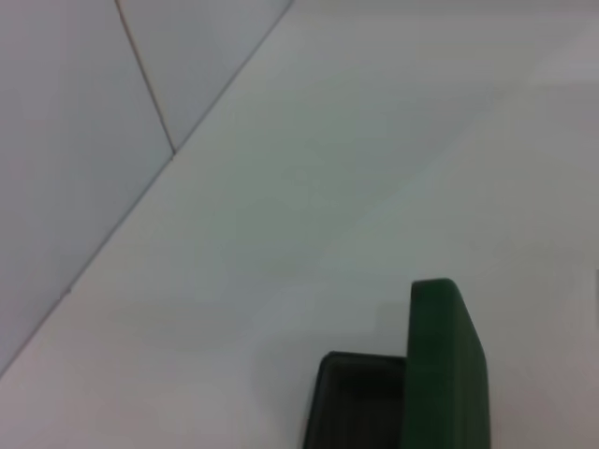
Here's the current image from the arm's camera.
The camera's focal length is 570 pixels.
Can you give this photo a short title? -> Bare pale surface beside a wall
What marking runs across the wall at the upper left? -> A thin brownish seam line
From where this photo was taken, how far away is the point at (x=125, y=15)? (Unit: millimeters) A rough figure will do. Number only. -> 375
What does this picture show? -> A mostly bare, pale surface beside a light panelled wall, with a dark green block-like part and a black part at the bottom edge.
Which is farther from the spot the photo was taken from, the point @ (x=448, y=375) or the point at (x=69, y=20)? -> point at (x=69, y=20)
